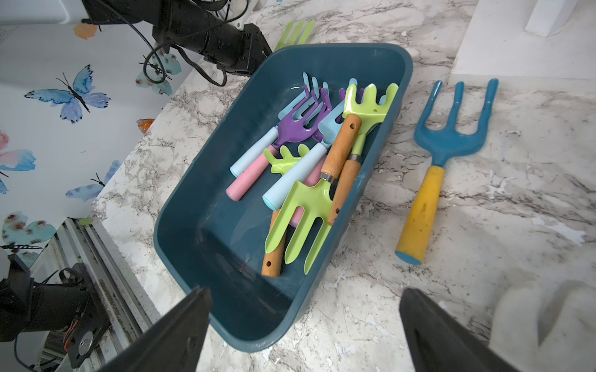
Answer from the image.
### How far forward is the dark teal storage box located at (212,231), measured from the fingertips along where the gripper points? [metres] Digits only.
0.204

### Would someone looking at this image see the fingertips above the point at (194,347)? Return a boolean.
true

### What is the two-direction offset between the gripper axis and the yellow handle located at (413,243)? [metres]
right by 0.108 and down by 0.049

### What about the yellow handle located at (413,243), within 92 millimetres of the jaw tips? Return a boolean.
false

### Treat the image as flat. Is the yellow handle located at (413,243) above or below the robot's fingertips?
above

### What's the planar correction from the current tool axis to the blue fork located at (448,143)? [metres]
right by 0.167 and up by 0.020

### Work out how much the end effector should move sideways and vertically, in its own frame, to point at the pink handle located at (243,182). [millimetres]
left by 87 and down by 50

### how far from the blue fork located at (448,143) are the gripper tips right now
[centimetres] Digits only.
24.0

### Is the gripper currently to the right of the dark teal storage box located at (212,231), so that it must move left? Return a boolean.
true

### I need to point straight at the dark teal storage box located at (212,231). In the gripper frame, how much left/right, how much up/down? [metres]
left by 0.142 and down by 0.125

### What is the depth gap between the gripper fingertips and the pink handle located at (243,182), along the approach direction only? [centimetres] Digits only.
21.9

